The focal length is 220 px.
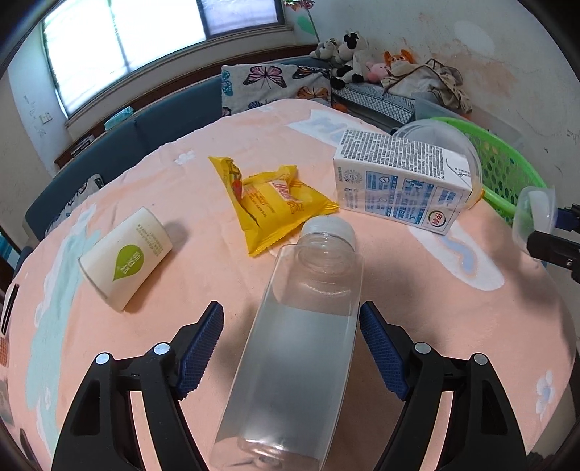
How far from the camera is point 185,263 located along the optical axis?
0.620 feet

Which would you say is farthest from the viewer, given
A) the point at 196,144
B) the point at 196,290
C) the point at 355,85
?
the point at 355,85

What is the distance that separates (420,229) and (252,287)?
15.3 centimetres

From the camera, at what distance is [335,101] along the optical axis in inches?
41.49

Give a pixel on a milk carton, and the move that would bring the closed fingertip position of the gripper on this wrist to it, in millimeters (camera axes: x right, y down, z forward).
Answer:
(395, 181), offset (77, -82, 14)

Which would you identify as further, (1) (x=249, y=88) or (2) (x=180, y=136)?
(2) (x=180, y=136)

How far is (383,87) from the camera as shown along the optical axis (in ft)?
2.59

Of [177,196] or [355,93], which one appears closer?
[177,196]

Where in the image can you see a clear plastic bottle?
(305, 344)

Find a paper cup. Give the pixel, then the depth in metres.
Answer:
[127, 254], 0.146 metres

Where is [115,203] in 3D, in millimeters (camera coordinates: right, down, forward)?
(-299, -74, 292)

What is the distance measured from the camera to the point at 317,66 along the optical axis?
3.207 ft

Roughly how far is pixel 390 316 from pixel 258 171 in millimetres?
216

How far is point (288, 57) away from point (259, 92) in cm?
60.9

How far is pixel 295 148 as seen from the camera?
0.941 feet

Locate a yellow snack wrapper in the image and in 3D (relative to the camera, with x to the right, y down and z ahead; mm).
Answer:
(276,207), at (-11, -31, 174)

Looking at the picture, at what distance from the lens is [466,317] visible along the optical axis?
0.12m

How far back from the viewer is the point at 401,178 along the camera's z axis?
139mm

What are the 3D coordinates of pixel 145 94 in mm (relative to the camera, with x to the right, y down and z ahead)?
(-875, -927, 906)

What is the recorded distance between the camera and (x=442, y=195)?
0.13 metres

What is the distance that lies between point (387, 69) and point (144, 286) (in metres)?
1.25
